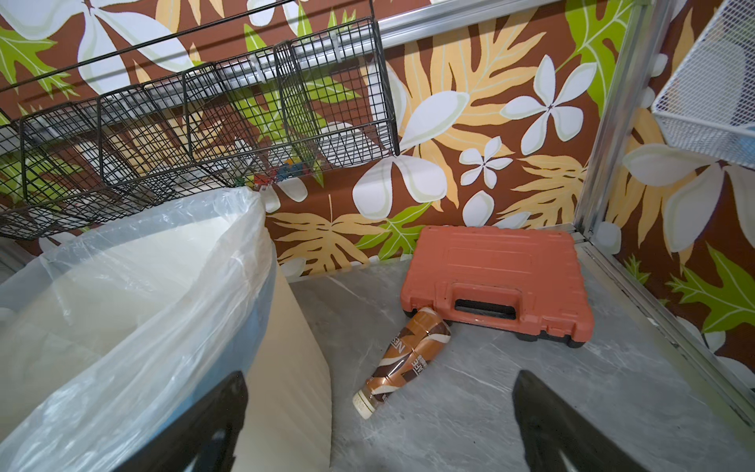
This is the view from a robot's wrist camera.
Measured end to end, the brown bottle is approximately 0.163 meters.
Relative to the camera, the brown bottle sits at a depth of 0.373 meters.
